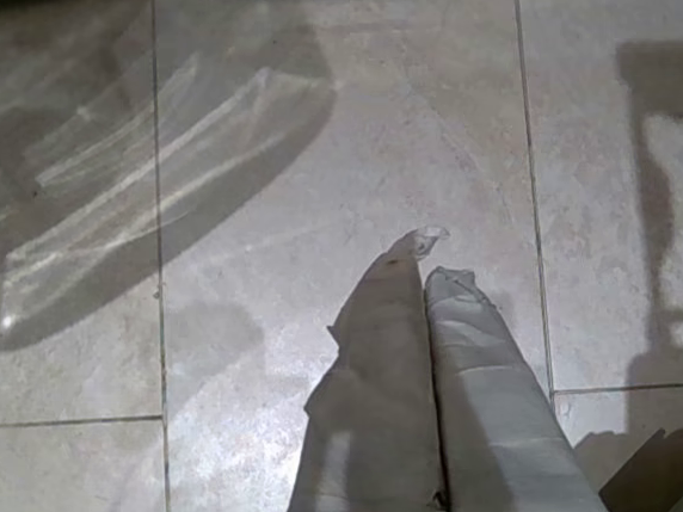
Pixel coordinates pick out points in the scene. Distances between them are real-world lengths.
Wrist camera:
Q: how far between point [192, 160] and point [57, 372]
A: 22.4 cm
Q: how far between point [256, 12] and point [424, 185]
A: 22.6 cm
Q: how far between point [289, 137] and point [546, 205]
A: 24.0 cm
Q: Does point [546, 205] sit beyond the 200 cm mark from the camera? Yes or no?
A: no
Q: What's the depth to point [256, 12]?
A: 74.1 cm
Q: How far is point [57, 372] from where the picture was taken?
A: 67.4 cm
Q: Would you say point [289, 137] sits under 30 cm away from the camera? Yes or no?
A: no
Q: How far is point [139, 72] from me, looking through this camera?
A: 72.9 cm
